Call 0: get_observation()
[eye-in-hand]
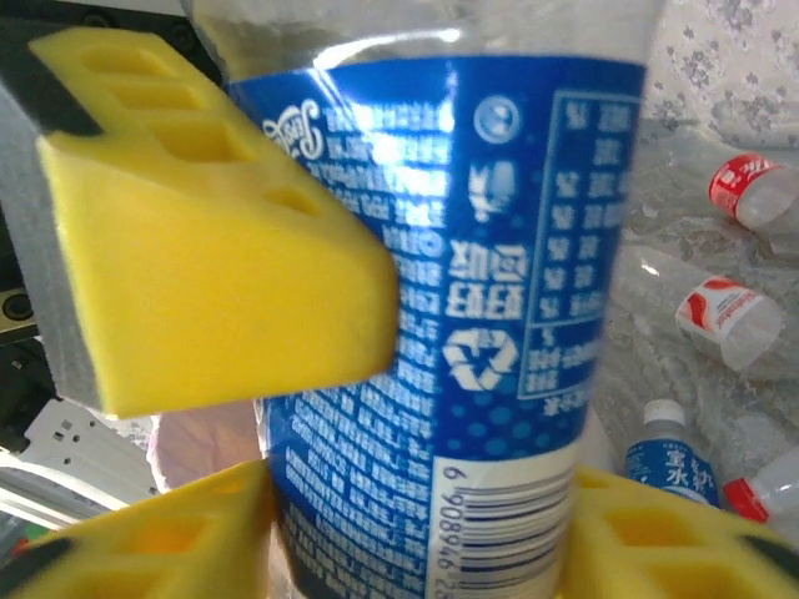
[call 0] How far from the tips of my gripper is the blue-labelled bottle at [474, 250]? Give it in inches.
~2.4 inches
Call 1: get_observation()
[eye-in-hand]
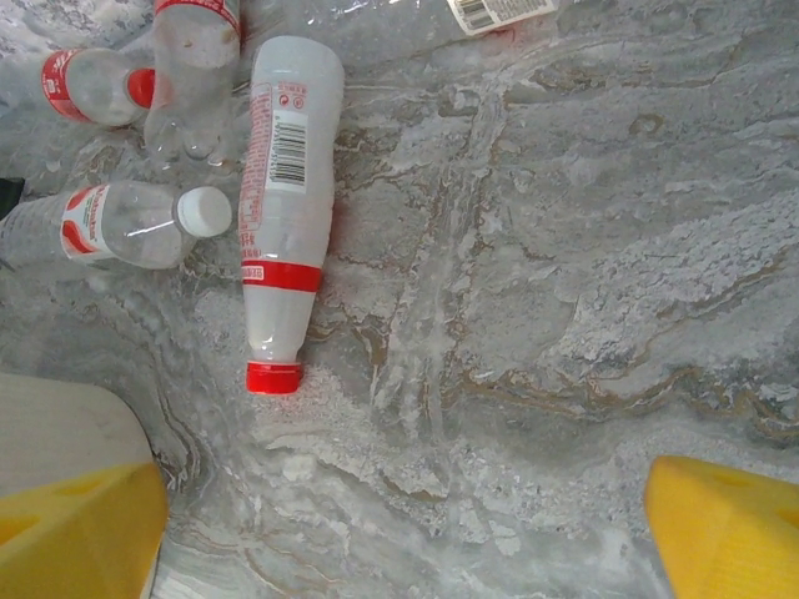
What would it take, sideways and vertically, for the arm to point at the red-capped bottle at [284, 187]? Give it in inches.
left: 2.5 inches and up: 0.5 inches
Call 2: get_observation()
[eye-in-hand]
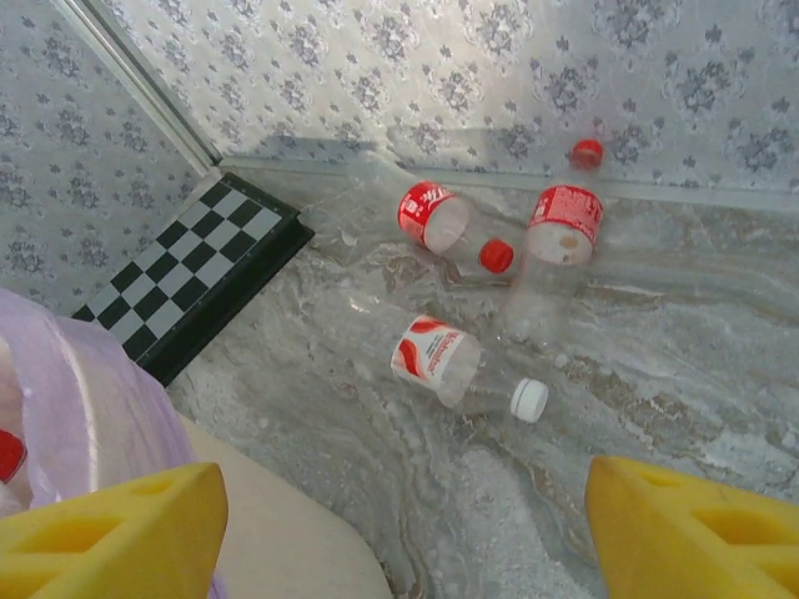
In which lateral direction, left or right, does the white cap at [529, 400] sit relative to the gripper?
right
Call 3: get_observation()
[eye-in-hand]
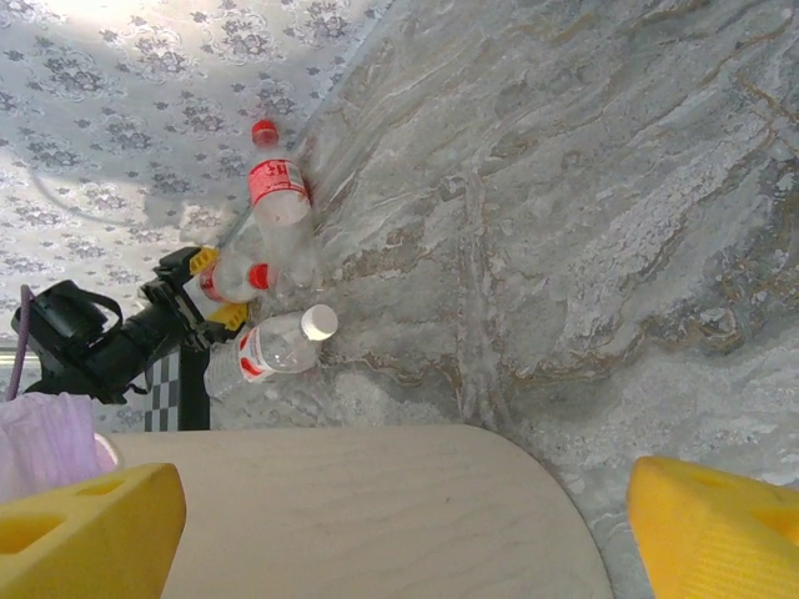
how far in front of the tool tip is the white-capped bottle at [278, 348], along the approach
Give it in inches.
~13.8 inches
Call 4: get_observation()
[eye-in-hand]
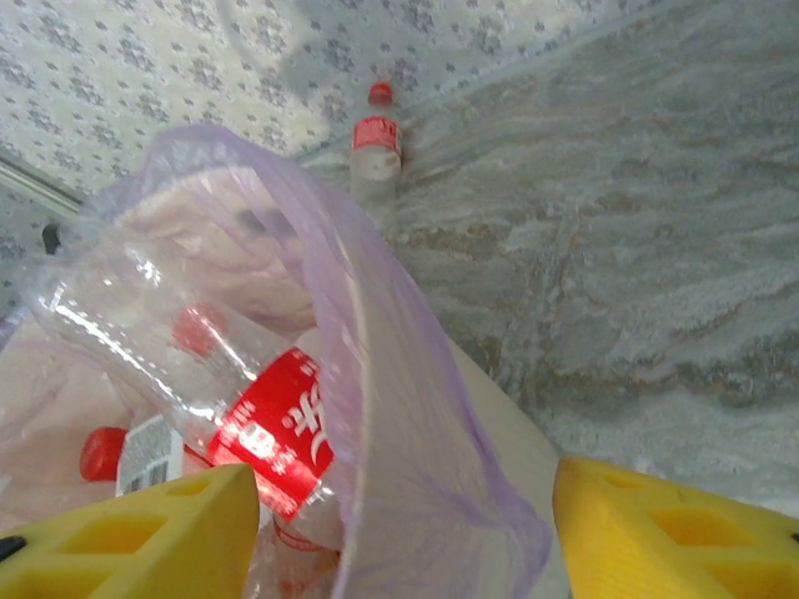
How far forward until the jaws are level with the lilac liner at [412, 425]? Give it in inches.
~1.2 inches
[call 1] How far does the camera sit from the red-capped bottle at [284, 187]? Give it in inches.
~10.5 inches
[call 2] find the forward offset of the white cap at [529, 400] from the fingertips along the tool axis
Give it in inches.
~9.1 inches
